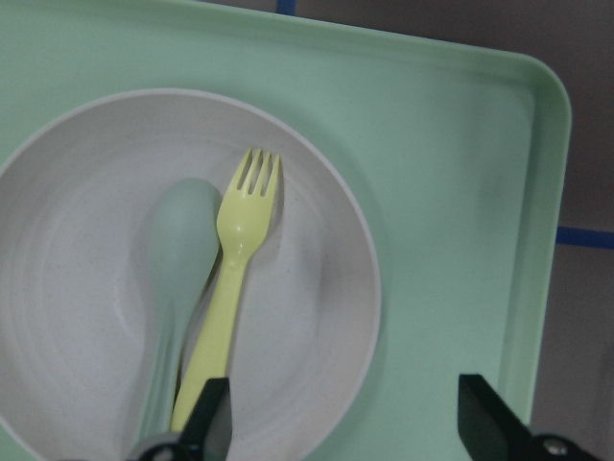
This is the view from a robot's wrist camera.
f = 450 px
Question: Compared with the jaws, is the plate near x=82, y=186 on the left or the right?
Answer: I'm going with left.

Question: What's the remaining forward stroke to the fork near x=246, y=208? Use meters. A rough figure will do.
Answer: 0.07 m from the fingertips.

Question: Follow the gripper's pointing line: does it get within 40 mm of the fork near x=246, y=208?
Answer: No

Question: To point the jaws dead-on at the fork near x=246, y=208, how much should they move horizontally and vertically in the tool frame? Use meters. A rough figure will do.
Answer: Move the gripper 0.04 m to the left and 0.06 m up.

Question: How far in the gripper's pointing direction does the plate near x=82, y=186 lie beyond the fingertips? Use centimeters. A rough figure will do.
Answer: About 7 cm.

